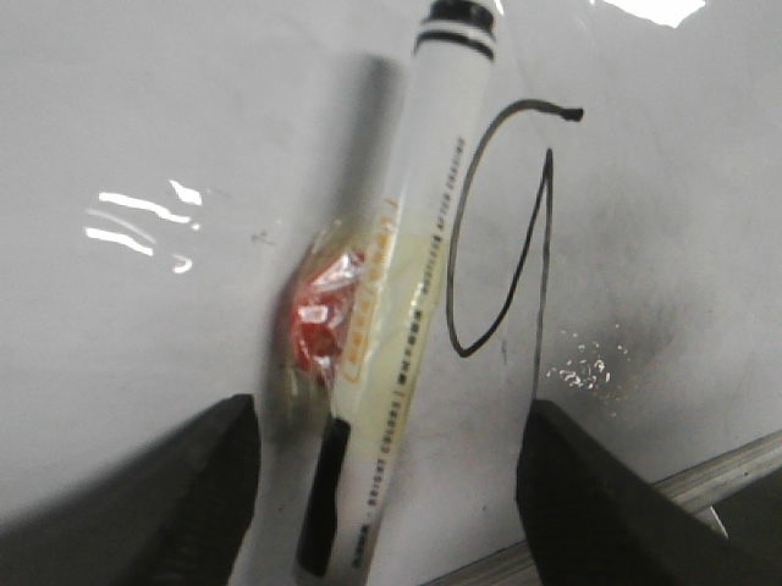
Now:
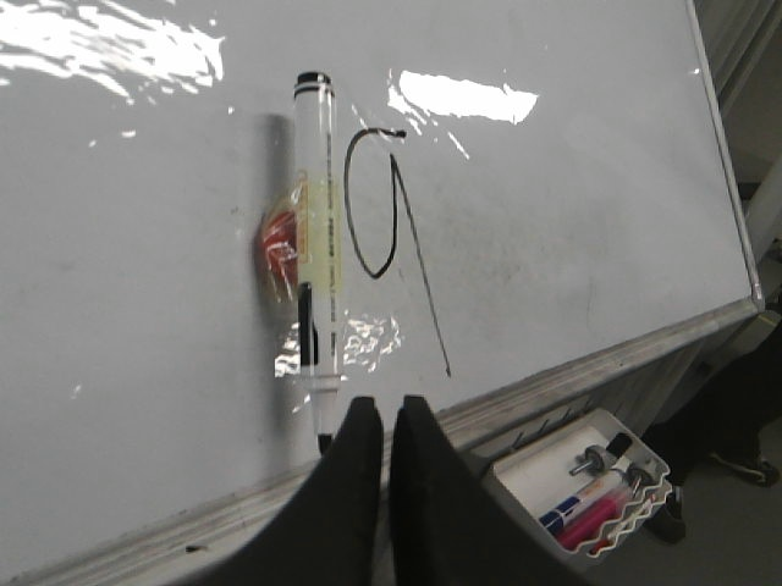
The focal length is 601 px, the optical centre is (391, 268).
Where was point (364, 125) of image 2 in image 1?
[523, 92]
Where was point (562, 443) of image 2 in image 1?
hidden
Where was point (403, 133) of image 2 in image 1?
[580, 113]
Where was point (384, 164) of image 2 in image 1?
[533, 166]
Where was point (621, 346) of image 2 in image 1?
[753, 443]
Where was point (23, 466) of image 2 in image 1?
out of view
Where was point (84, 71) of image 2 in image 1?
out of view
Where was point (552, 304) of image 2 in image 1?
[694, 390]
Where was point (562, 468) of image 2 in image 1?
hidden
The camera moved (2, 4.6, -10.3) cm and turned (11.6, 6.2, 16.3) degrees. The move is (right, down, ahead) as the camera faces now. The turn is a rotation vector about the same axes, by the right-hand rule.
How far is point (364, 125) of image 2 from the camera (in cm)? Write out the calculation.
Match in image 1: (523, 92)
Lens distortion: small
Corrected for the turn = (523, 92) rotated by (-11.6, -6.2, -16.3) degrees = (418, 199)
Parallax in y = 199 − 125 = 74 px
Pixels from centre = 199 − 268 = -69 px
Depth = (focal length × move down − pixels from centre × move ahead) ÷ parallax = (601 × 4.6 − (-69) × (-10.3)) ÷ 74 = (2764.6 − 710.7) ÷ 74 = 2053.9 ÷ 74 = 27.8 cm
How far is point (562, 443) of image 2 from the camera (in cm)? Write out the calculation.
Match in image 1: hidden, so can't triangulate
Depth by eye ≈ 58.1 cm
